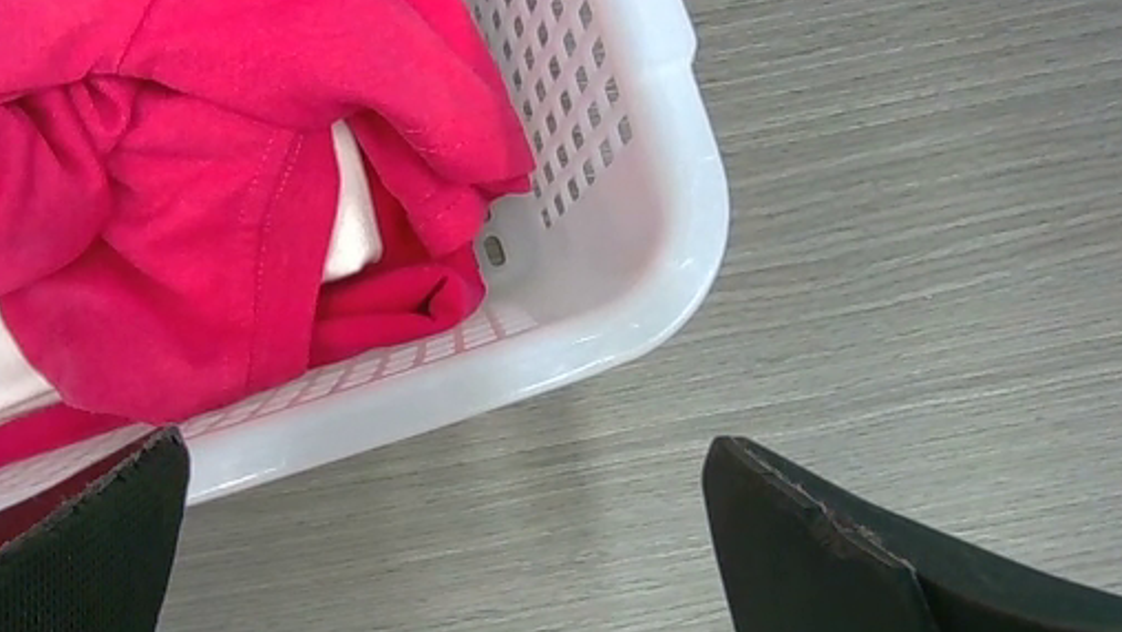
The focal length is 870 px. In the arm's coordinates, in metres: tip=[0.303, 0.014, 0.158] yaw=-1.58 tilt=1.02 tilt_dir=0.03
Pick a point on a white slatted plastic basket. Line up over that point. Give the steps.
White slatted plastic basket: at (599, 261)
Where the gripper would land: (487, 457)
Offset right in the image ≈ 0.033 m
Offset up in the image ≈ 0.050 m
Image right, in the arm's axes = (cos(yaw), sin(yaw)) = (cos(-1.58), sin(-1.58)) = (-0.009, -1.000)
Image up, in the arm's axes = (-sin(yaw), cos(yaw)) = (1.000, -0.009)
Move = offset right * image right + offset up * image up = 0.033 * (-0.009, -1.000) + 0.050 * (1.000, -0.009) = (0.050, -0.033) m
New position = tip + move = (0.303, 0.014) + (0.050, -0.033) = (0.353, -0.019) m
Length of the move = sqrt(0.050^2 + (-0.033)^2) = 0.060 m
Lined up before moving (within 0.02 m)? 0.060 >= 0.02, so no
